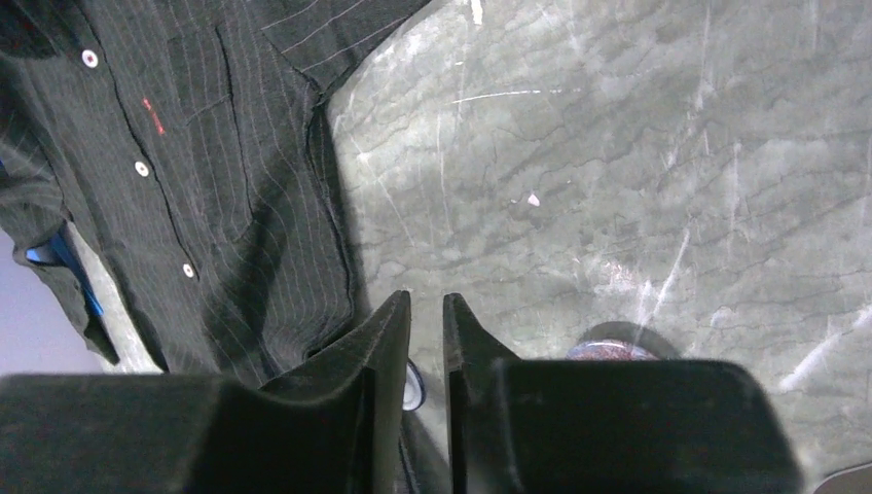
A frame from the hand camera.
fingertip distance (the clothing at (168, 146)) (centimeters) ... 25.6
